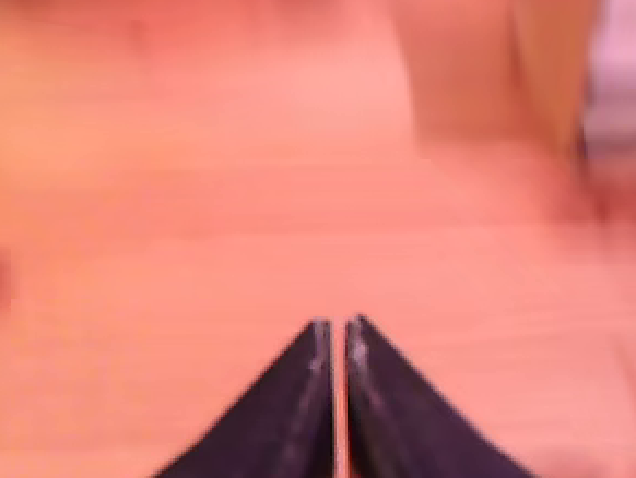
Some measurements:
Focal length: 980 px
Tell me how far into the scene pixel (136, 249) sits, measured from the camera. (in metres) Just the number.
0.350
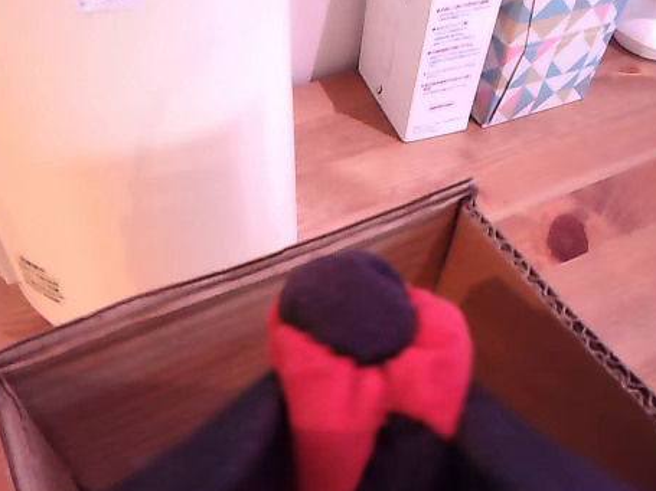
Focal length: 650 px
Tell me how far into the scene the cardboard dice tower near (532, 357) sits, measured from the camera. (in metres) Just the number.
0.204
